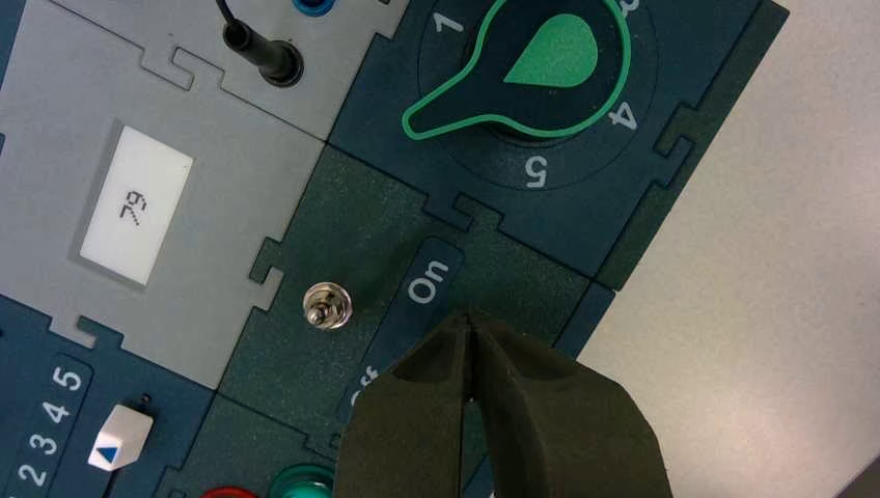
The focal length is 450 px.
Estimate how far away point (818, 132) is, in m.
0.226
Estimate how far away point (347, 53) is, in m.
0.140
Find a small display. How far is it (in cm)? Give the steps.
Location: (136, 205)
Edges: (98, 193), (170, 219)
Span in the image = sqrt((170 - 98)**2 + (219 - 193)**2) = 77 px
True span ~ 2.6 cm
Distance from the camera = focal length * true span / span in the image = 450 * 2.6 / 77 = 15.2 cm
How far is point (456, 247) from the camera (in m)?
0.152
